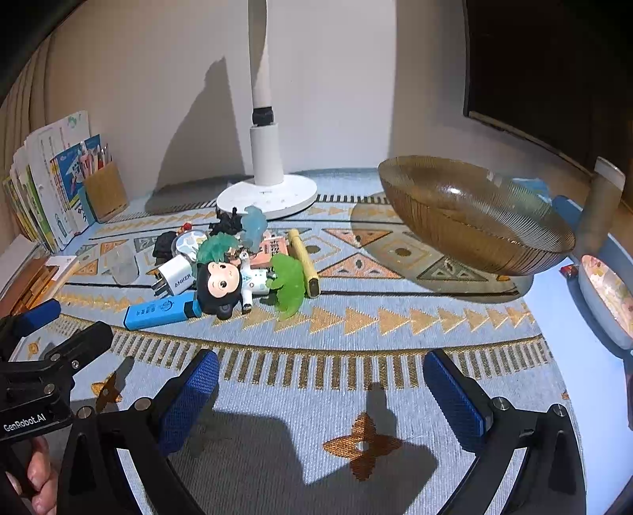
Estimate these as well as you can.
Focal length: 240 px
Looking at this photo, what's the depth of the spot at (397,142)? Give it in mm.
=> Seen from the camera, the spot at (397,142) lies at a depth of 374 millimeters.
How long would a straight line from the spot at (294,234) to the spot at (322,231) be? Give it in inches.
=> The spot at (294,234) and the spot at (322,231) sit about 2.3 inches from each other.
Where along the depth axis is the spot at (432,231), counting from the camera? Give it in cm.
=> Along the camera's viewing axis, the spot at (432,231) is 19.2 centimeters out.
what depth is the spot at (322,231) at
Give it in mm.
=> In camera coordinates, the spot at (322,231) has a depth of 287 millimeters.
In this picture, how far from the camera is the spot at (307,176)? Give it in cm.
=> Seen from the camera, the spot at (307,176) lies at a depth of 42.2 centimeters.
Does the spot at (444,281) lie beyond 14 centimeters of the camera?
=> Yes.
